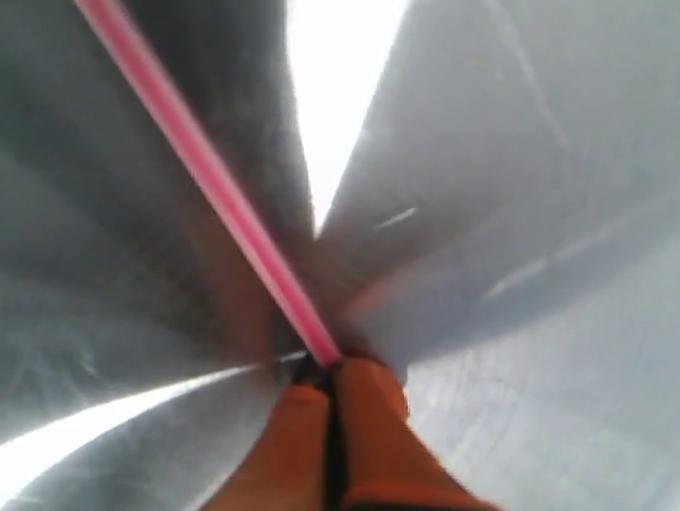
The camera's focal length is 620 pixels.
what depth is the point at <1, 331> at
About 107 mm.

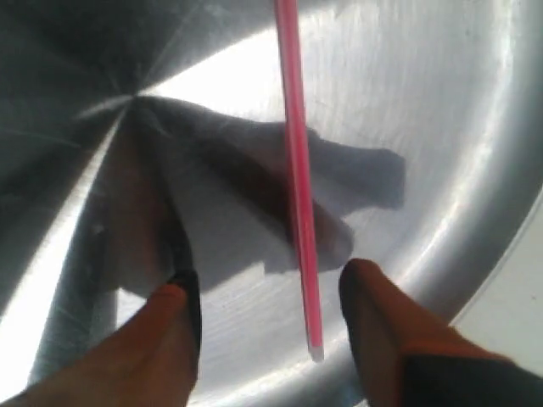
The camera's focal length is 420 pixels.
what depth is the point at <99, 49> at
About 97 mm.

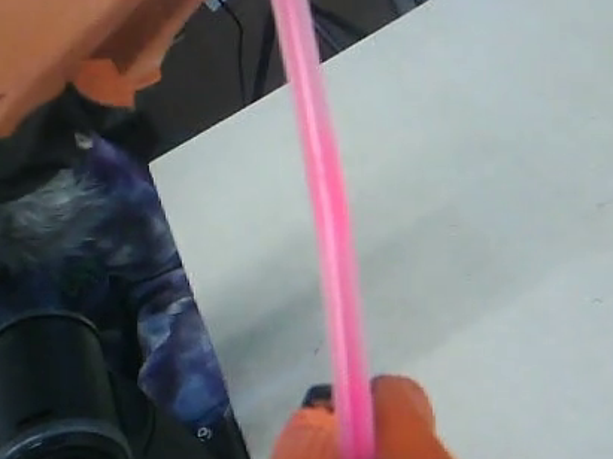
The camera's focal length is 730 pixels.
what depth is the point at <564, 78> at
About 616 mm.

